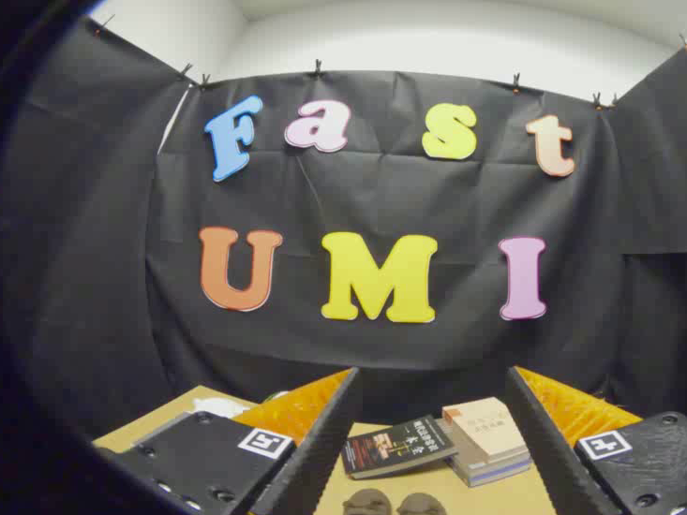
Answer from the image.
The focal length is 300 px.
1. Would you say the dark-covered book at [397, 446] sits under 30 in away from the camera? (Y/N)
Y
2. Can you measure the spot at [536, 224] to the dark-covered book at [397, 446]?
Between the spot at [536, 224] and the dark-covered book at [397, 446], the distance is 34.8 in.
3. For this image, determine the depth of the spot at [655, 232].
The distance between the lens and the spot at [655, 232] is 21.9 in.
